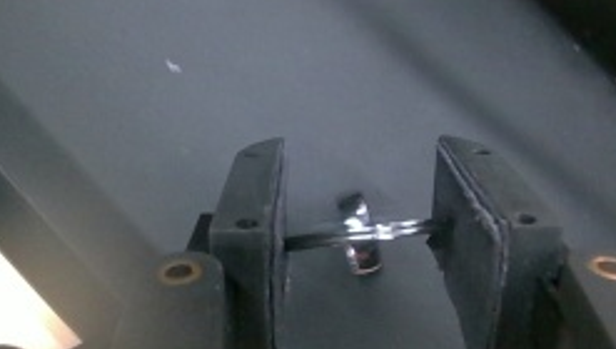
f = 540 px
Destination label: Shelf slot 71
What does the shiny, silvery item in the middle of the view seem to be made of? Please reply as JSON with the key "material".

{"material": "metal"}

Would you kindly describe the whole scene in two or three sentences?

Two dark gripper jaws reach in from the bottom of the view, with a shiny, silvery object between them. Behind them is a plain dark grey surface with a small white speck on it. A bright, pale area shows in the lower left corner.

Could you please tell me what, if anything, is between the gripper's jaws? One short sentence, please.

A shiny, thin object with a curved crosspiece spans the space between the two jaws and appears to be held by them.

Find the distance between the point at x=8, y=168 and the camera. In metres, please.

Approximately 0.157 m.

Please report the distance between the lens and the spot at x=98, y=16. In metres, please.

Approximately 0.161 m.

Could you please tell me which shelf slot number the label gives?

Shelf slot 71

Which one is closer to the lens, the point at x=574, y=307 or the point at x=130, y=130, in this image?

The point at x=574, y=307.

